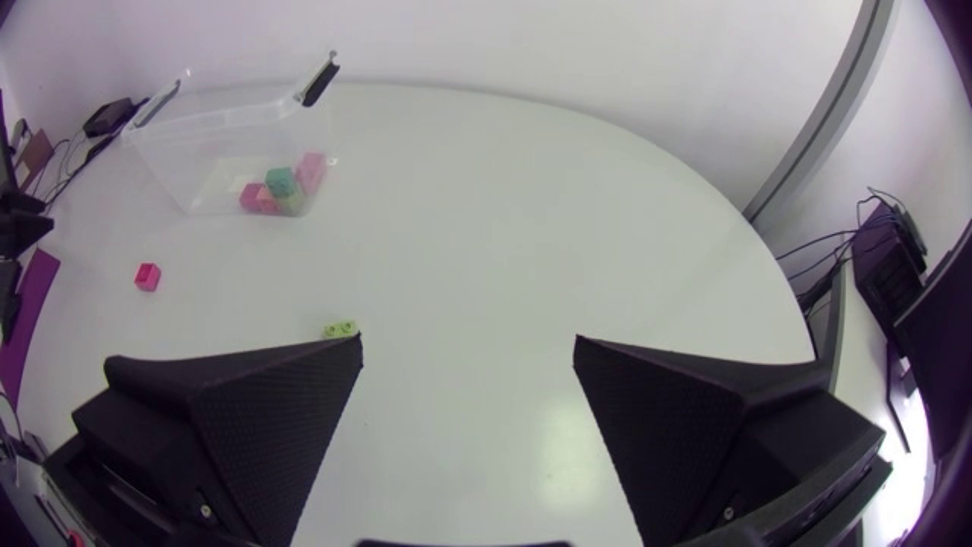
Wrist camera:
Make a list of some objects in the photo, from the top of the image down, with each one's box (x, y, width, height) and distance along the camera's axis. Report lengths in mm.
clear plastic bin: [122, 52, 217, 164], 287 mm
pink block: [296, 152, 31, 44], 393 mm
green block: [264, 167, 37, 34], 358 mm
pink block: [240, 182, 24, 31], 371 mm
pink block: [257, 185, 22, 28], 381 mm
green block: [275, 193, 29, 23], 389 mm
green block: [323, 321, 35, 19], 327 mm

